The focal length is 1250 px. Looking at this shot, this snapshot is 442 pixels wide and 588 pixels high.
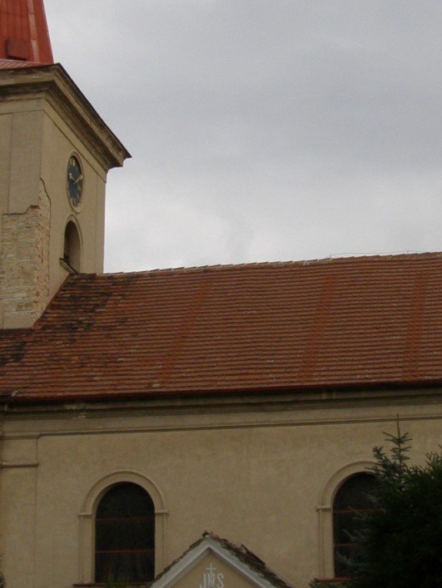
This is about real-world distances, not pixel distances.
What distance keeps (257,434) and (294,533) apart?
1.83 m

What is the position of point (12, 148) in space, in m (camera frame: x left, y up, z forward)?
(4.42, 3.09, 26.46)

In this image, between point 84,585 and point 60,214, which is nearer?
point 84,585

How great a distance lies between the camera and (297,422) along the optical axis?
73.0 feet

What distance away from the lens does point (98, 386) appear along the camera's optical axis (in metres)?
23.2

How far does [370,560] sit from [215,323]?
17.3 meters

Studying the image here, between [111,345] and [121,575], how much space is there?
449cm

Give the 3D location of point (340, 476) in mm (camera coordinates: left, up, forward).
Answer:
(-2085, -3180, 21954)

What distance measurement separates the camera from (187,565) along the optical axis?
68.7 feet

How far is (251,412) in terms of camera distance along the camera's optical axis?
2247 cm

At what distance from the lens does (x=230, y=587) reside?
20666 mm

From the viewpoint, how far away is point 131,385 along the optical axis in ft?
75.5

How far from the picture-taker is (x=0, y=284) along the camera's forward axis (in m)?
25.7

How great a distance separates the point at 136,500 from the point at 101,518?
73 cm

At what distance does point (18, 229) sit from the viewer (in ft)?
85.0

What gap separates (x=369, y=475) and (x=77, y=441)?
17.6 feet

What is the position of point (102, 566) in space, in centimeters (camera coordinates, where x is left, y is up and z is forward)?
(212, -489, 2270)

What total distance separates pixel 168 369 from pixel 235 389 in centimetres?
162

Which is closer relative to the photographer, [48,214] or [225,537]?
[225,537]

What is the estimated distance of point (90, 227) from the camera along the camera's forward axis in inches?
1149

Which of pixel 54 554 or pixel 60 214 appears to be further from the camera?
pixel 60 214
